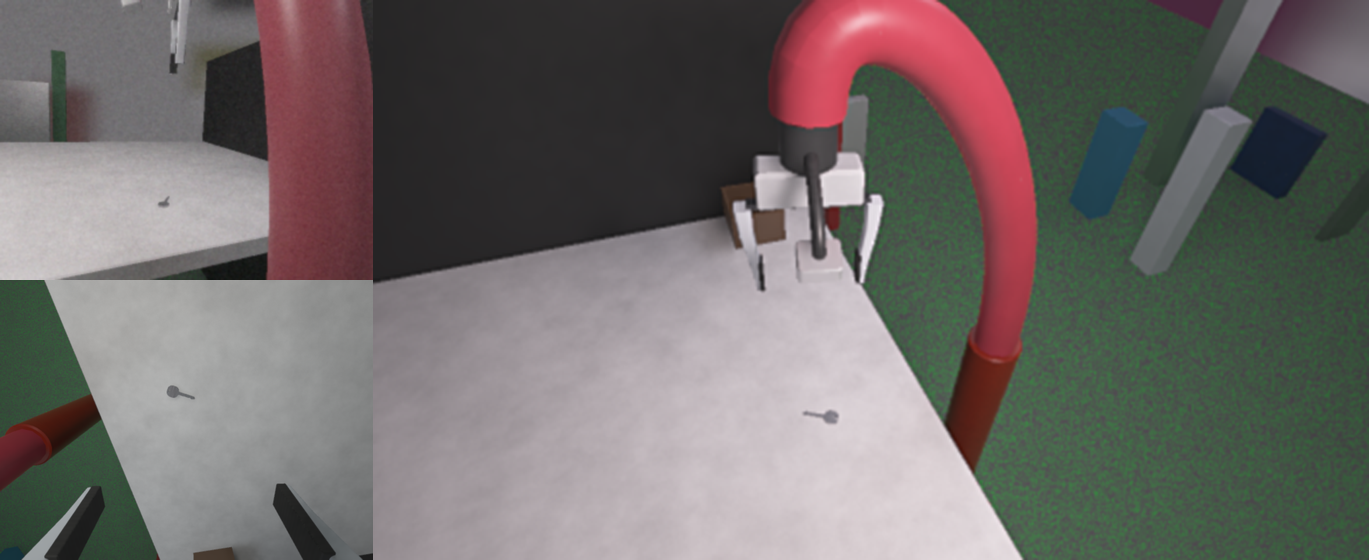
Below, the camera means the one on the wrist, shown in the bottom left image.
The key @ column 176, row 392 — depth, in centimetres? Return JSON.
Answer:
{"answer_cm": 35.6}
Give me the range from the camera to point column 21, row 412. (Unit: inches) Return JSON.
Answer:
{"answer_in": 48.7}
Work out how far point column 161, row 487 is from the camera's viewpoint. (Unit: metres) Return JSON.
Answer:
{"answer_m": 0.428}
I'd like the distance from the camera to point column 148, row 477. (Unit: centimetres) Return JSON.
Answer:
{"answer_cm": 42.0}
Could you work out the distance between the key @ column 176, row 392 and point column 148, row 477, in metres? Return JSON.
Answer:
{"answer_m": 0.198}
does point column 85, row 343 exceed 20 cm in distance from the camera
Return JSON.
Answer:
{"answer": true}
